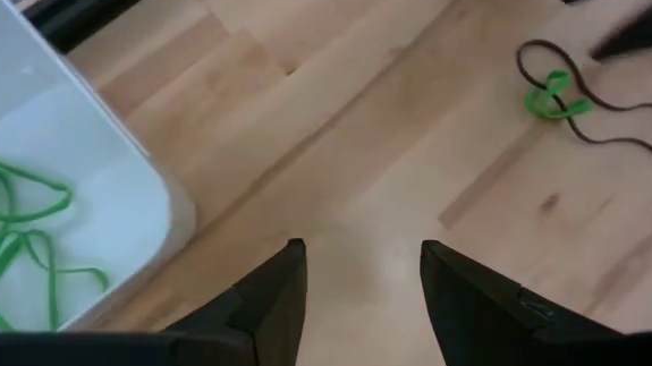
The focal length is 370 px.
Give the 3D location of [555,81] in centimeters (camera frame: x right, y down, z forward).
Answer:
(16.1, -7.2, 25.5)

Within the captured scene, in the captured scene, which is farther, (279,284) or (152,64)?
(152,64)

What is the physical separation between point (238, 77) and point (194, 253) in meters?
0.112

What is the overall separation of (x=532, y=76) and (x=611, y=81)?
0.062 metres

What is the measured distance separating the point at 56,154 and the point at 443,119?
240 millimetres

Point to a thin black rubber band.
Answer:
[624,115]

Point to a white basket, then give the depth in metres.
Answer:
(136,177), 0.218 metres

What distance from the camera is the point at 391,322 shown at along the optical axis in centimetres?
22.6

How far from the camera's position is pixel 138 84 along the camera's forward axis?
22.8cm

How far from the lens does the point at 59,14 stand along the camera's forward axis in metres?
0.212

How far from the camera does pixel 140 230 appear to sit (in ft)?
0.706

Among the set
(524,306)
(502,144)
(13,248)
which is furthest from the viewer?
(502,144)

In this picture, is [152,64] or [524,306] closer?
[524,306]

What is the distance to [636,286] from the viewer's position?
245 mm

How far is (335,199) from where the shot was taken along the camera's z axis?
0.232 metres

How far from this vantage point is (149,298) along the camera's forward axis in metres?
0.214

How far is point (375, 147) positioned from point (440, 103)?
55 mm

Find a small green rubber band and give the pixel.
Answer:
(550, 98)

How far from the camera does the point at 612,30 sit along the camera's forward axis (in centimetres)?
26.6

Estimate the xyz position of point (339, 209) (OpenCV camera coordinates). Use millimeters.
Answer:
(9, 17, 231)
